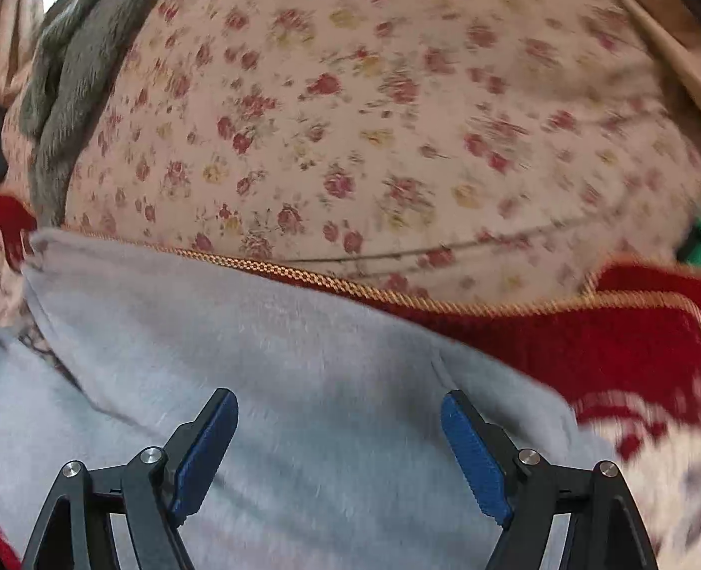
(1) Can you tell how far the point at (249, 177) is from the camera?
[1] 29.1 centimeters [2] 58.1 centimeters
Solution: 1
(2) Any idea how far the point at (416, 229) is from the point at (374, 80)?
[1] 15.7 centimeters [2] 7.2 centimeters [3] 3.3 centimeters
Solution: 1
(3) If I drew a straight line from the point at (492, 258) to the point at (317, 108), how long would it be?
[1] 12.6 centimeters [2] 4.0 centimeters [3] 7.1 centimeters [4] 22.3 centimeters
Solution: 4
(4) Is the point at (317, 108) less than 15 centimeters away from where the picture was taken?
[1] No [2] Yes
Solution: 1
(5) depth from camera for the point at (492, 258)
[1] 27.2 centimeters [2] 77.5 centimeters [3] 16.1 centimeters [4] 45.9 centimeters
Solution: 1
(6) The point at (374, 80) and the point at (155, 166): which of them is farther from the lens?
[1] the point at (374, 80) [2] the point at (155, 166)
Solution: 2
